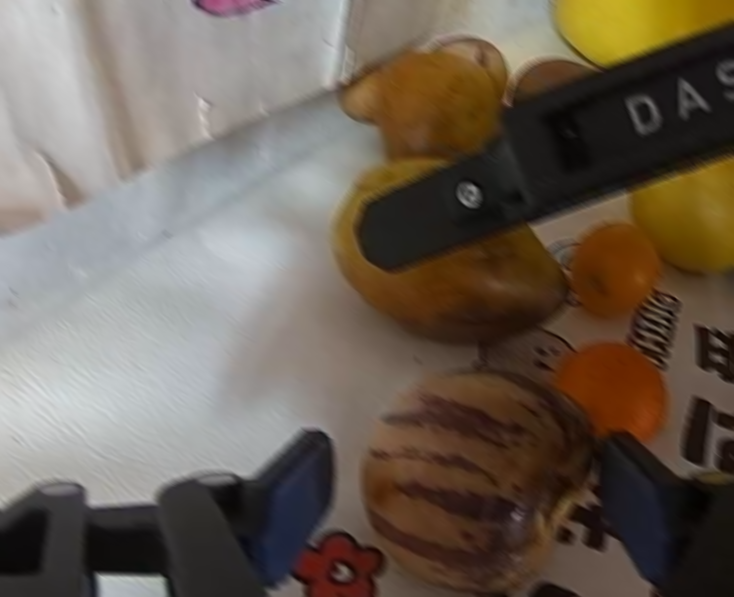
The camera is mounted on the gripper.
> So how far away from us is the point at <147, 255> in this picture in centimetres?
Maybe 23.4 centimeters.
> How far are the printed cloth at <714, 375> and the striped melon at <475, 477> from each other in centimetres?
The distance is about 14.0 centimeters.
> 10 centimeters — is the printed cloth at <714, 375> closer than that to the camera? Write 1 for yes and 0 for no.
0
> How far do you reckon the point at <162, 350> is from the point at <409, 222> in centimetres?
Best guess: 9.0 centimeters.
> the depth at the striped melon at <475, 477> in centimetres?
13.2 centimeters.
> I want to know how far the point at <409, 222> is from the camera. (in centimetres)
That's 15.3 centimeters.
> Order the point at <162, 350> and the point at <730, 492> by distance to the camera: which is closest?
The point at <730, 492> is nearer the lens.
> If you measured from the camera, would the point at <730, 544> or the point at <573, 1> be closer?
The point at <730, 544> is closest.
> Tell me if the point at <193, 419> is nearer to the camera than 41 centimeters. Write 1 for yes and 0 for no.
1
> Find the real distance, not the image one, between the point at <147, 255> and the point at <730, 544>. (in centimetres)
roughly 20.2 centimeters
